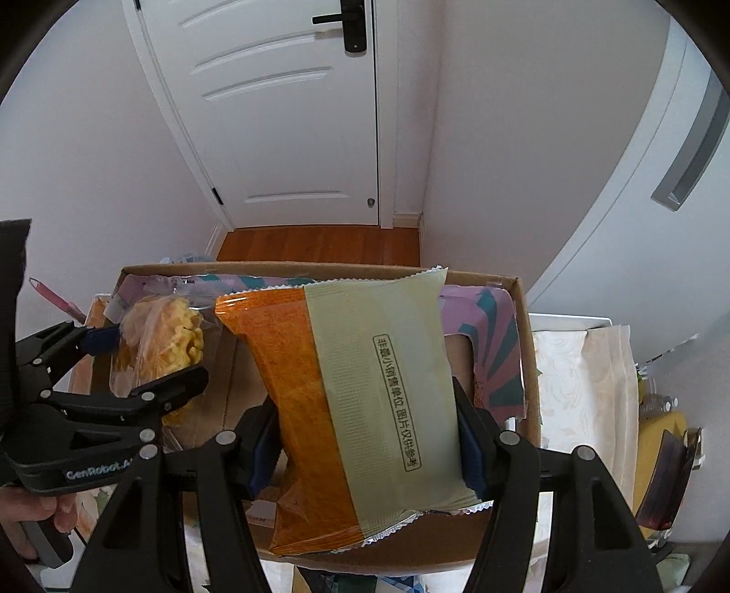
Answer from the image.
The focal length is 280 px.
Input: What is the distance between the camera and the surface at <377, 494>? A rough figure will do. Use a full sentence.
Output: Seen from the camera, the surface at <377, 494> lies at a depth of 3 in.
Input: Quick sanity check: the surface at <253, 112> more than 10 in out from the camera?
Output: yep
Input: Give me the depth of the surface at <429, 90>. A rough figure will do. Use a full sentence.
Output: From where the picture was taken, the surface at <429, 90> is about 26 in away.
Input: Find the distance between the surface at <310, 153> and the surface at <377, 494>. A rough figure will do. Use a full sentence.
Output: The segment joining the surface at <310, 153> and the surface at <377, 494> has a length of 43 in.
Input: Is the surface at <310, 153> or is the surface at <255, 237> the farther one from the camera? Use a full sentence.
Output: Between the surface at <310, 153> and the surface at <255, 237>, the one lying at greater depth is the surface at <255, 237>.
